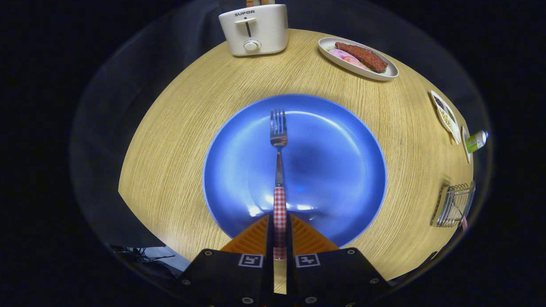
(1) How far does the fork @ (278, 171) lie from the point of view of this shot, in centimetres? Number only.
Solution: 16.3
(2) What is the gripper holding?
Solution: The gripper is holding a fork by its red and white checked handle.
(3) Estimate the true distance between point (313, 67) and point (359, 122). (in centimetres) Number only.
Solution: 17.5
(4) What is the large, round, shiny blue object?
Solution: It is a plate.
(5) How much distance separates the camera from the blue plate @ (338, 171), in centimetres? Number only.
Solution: 16.1
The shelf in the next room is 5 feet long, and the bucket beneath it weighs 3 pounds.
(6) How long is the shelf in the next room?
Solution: The shelf in the next room is 5 feet long.
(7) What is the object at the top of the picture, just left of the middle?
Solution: A white toaster.
